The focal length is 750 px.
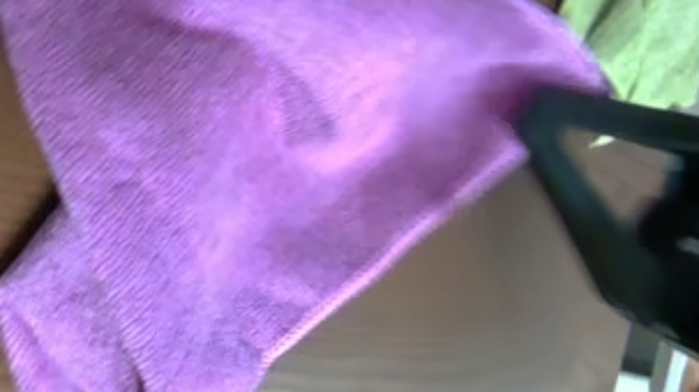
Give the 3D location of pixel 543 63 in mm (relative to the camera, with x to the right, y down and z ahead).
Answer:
(55, -39, 241)

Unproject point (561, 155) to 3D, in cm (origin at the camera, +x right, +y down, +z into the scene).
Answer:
(6.1, -1.1, 24.1)

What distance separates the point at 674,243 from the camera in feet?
0.776

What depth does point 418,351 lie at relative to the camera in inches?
19.22

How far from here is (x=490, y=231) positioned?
1.808 ft

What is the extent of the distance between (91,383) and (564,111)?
17.9 cm

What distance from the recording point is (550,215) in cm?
64.1

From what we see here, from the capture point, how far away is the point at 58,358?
0.244 metres

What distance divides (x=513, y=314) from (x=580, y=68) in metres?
0.396

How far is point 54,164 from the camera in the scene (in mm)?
230

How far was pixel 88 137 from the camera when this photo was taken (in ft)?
0.767

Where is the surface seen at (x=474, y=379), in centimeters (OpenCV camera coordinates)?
(8.9, 13.6, 57.2)

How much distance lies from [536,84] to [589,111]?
0.017 meters

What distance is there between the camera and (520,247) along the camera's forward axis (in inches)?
23.68

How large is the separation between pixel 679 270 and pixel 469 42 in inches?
3.50

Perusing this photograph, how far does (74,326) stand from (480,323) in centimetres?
37.3

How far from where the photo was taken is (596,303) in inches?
31.21
